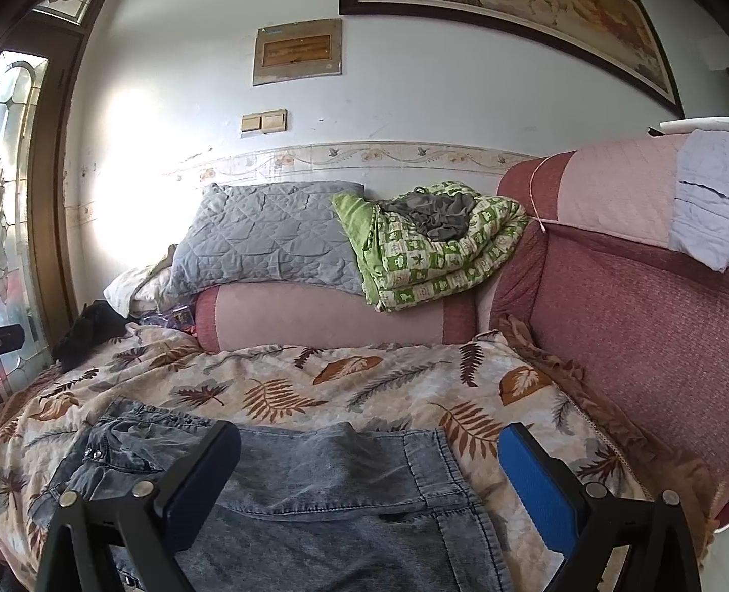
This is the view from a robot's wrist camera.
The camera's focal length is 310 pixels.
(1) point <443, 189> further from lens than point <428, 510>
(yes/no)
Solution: Yes.
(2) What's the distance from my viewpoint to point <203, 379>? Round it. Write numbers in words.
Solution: Sixty-two centimetres.
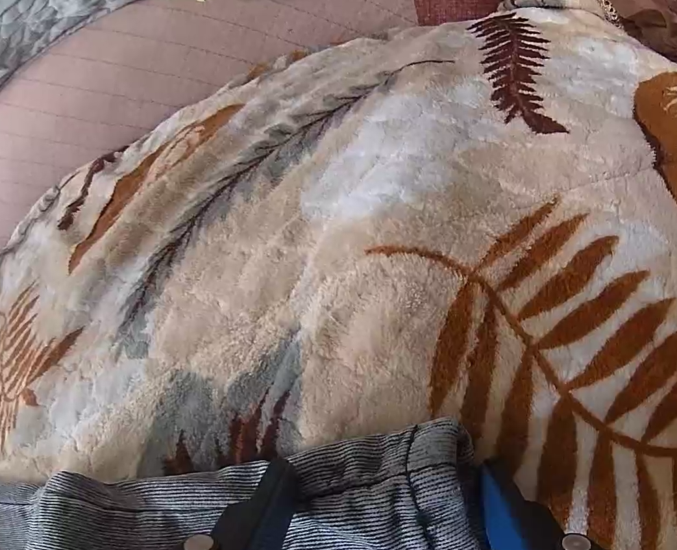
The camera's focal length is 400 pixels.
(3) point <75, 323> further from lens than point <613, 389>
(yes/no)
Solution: Yes.
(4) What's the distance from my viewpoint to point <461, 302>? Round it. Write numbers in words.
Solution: Fourteen centimetres.
